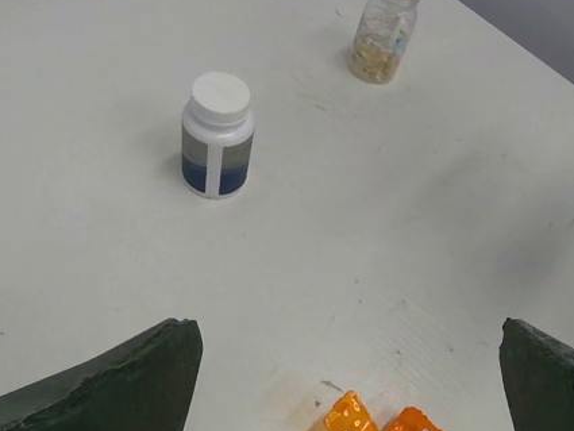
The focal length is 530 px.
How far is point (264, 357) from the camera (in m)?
0.359
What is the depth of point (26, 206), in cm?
36.8
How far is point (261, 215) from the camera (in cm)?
41.6
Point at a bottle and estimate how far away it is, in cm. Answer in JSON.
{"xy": [389, 18], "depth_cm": 47.3}
